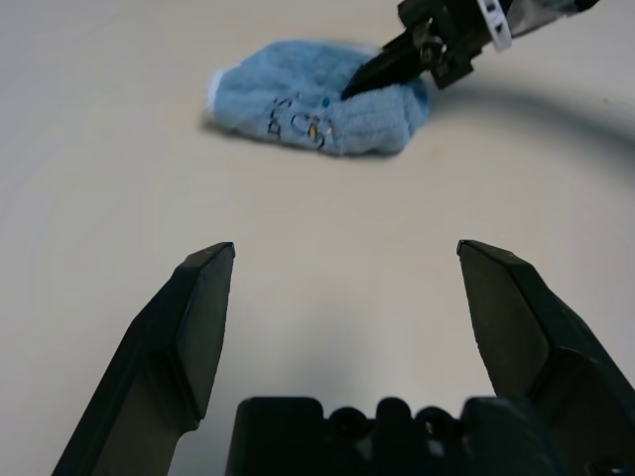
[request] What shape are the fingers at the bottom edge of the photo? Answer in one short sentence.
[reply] They are angular and taper towards their tips.
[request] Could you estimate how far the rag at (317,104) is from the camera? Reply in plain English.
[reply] Along the camera's viewing axis, the rag at (317,104) is 13.1 in out.
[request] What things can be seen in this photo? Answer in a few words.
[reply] A blue cloth, two black grippers, a pale surface.
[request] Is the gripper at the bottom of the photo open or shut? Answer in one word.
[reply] Open
